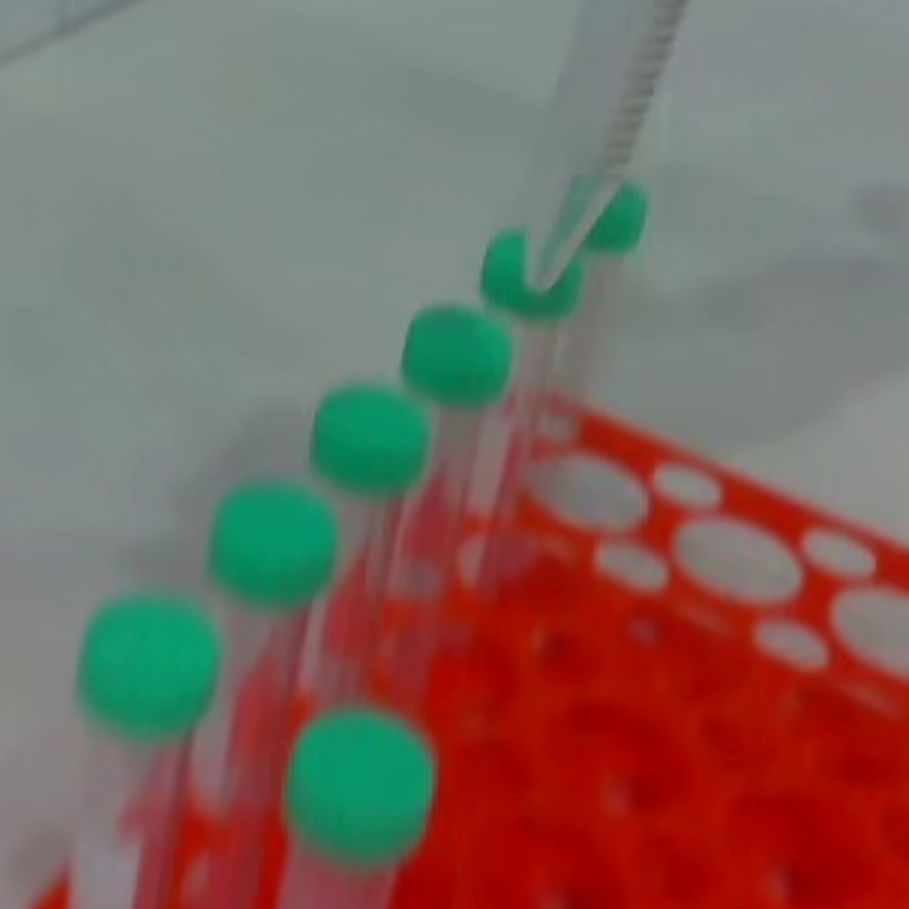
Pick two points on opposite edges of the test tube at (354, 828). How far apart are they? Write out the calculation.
Physical size ≈ 1.8 cm
Edges: (288, 822), (420, 834)
Size in pixels = √((420 − 288)² + (834 − 822)²) = 133 px
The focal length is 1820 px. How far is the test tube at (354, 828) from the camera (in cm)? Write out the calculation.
Depth = focal length × physical size ÷ size in pixels = 1820 × 1.8 ÷ 133 = 24.6 cm
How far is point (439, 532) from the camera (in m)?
0.373
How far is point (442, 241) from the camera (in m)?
0.601
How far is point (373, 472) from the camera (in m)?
0.317
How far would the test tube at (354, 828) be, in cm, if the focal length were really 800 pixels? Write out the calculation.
Depth = focal length × physical size ÷ size in pixels = 800 × 1.8 ÷ 133 = 10.8 cm
